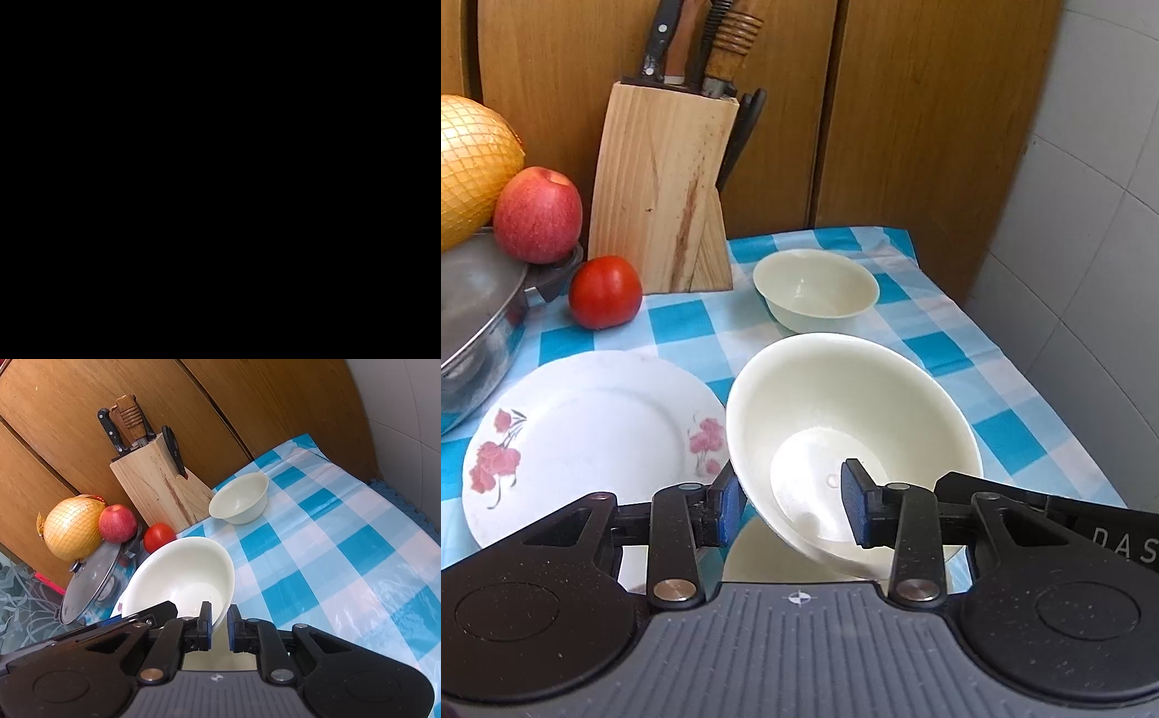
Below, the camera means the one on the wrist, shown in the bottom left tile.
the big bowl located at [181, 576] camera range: 204 mm
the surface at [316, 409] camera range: 447 mm
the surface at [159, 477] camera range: 405 mm
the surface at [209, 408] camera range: 426 mm
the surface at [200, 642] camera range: 89 mm
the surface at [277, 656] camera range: 64 mm
